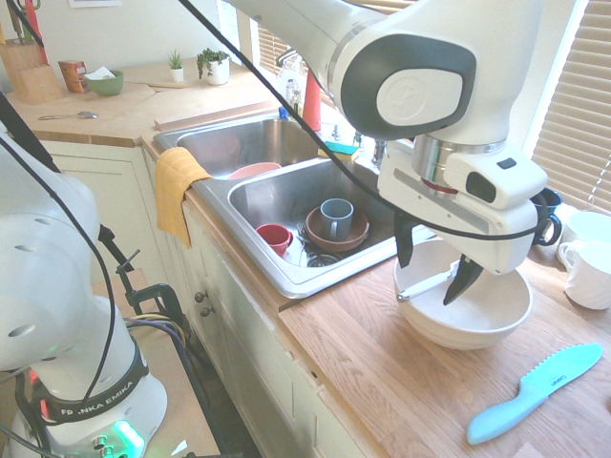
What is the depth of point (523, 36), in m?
0.299
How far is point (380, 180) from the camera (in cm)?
50.0
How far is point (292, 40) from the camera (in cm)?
37.7
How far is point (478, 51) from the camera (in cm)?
30.0
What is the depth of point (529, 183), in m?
0.338
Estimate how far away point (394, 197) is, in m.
0.485
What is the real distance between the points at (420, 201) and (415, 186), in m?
0.019
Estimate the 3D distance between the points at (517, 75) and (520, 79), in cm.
0.8
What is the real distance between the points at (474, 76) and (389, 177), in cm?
19.1
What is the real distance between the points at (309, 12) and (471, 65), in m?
0.164
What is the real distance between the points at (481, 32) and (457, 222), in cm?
18.6
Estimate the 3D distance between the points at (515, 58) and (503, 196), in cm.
11.3
